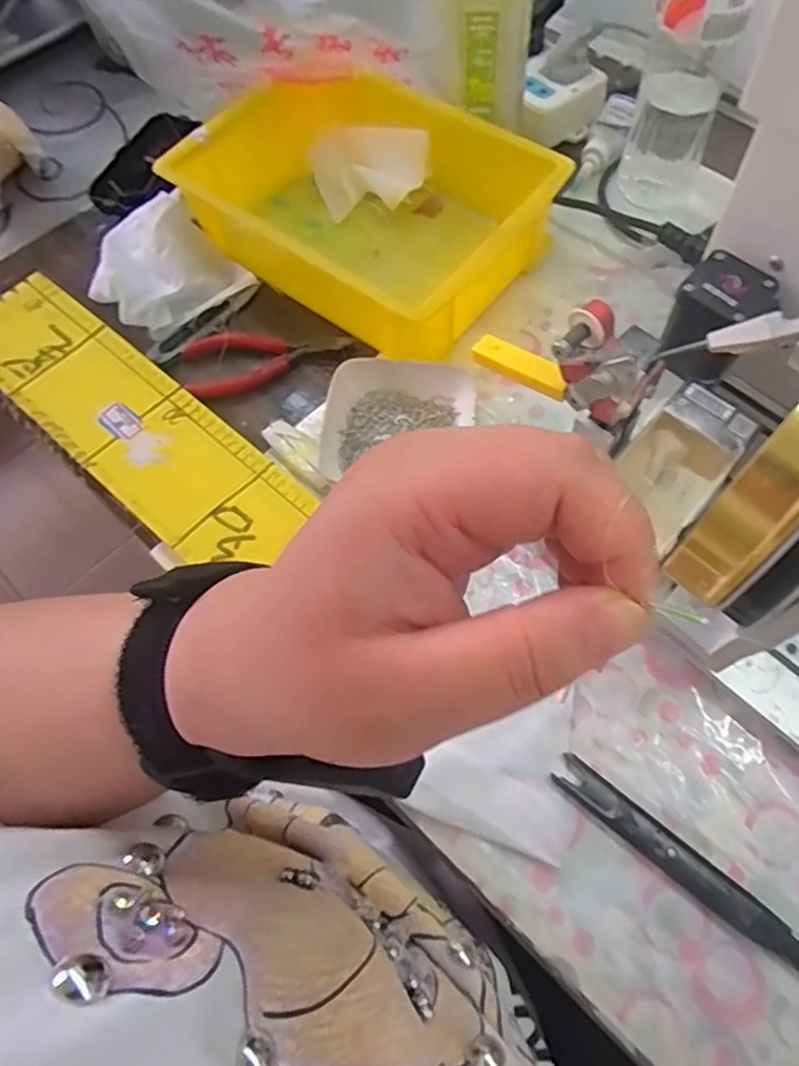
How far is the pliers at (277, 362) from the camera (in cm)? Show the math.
Edges: (184, 386), (353, 341)
Actual span parallel to the image plane ≈ 12.5 cm
Apparent span = sqrt((353 - 184)^2 + (386 - 341)^2) = 175 px
Focal length ≈ 650 px
Depth = focal length * actual span / apparent span = 650 * 12.5 / 175 = 46.4 cm
